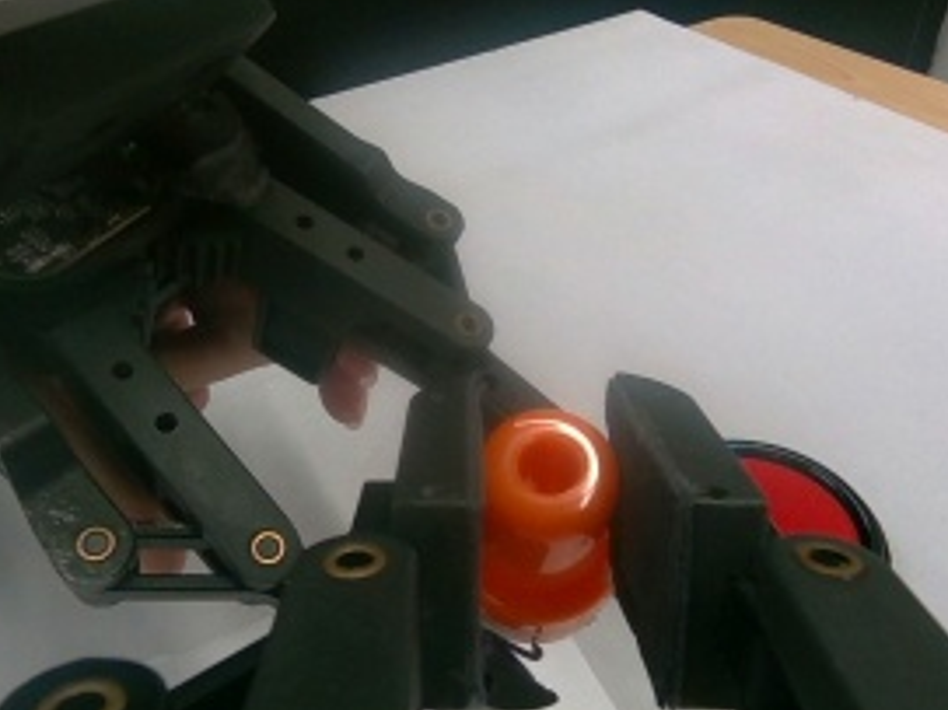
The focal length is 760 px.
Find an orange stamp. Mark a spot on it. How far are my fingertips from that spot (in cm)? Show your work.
Where the fingertips would meet: at (538, 442), depth: about 11.2 cm
Orange stamp: at (543, 512), depth: about 9.1 cm
Ahead = object depth - fingertip depth = 9.1 - 11.2 = -2.1 cm
Right of the fingertips: about -0.1 cm
Down from the fingertips: about 0.7 cm
Distance = sqrt(ahead^2 + right^2 + down^2) = sqrt((-2.1)^2 + (-0.1)^2 + 0.7^2) = 2.2 cm
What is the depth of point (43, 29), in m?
0.082
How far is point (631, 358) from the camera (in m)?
0.280
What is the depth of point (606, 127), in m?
0.418
